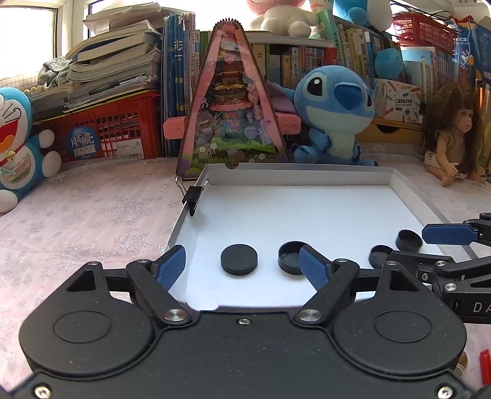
gripper opening for the black round cap at column 239, row 258 (centimetres)	3.3
the white shallow box at column 345, row 211 range from camera (centimetres)	27.4
distance camera to the black round cap at column 239, row 258 (centimetres)	20.0
